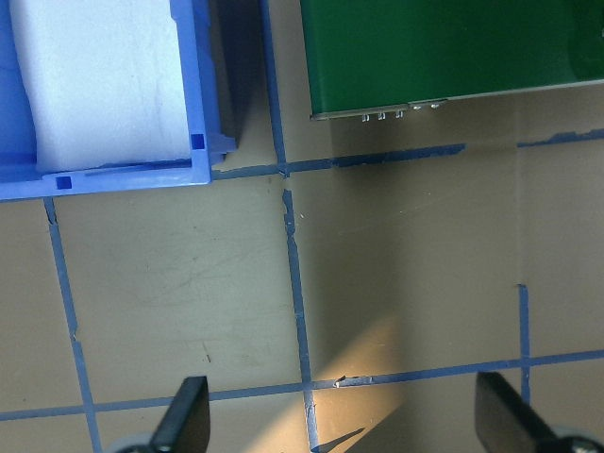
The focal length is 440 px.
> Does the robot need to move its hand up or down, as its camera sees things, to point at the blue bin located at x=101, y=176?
up
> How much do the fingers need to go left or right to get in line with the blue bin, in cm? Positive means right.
-15.1
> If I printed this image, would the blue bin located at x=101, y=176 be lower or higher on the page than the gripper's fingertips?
higher
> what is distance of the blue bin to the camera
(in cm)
29.7
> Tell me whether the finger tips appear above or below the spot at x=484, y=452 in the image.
above
